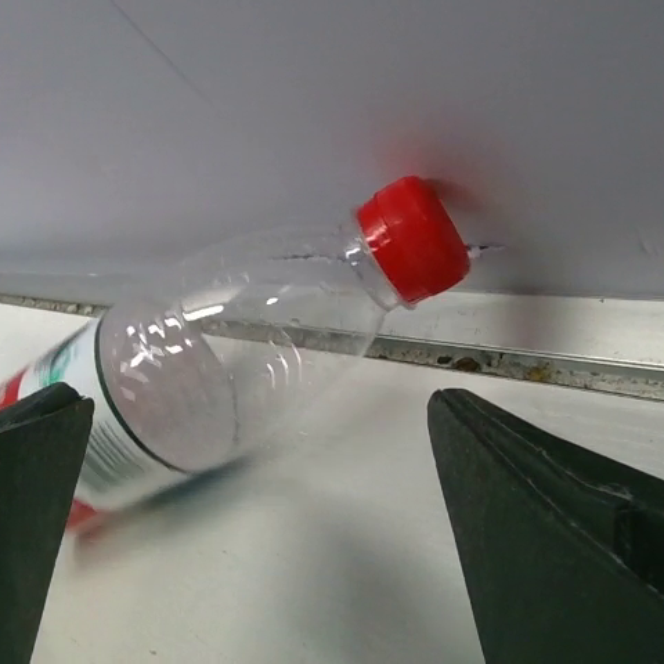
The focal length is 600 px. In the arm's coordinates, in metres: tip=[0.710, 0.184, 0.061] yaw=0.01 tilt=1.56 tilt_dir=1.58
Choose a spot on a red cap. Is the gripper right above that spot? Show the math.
Red cap: pixel (411, 235)
Where the gripper would land: (351, 465)
Gap right in the picture ≈ 0.044 m
Gap up in the picture ≈ 0.038 m
Picture right, in the arm's axes = (cos(yaw), sin(yaw)) = (cos(0.01), sin(0.01)) = (1.000, 0.010)
Picture up, in the arm's axes = (-sin(yaw), cos(yaw)) = (-0.010, 1.000)
Move = gap right · picture right + gap up · picture up = 0.044 · (1.000, 0.010) + 0.038 · (-0.010, 1.000) = (0.044, 0.038) m
New position = tip + move = (0.710, 0.184) + (0.044, 0.038) = (0.754, 0.222) m
Distance to move = √(0.044² + 0.038²) = 0.058 m
Lined up (within 0.02 m)? 0.058 ≥ 0.02, so no
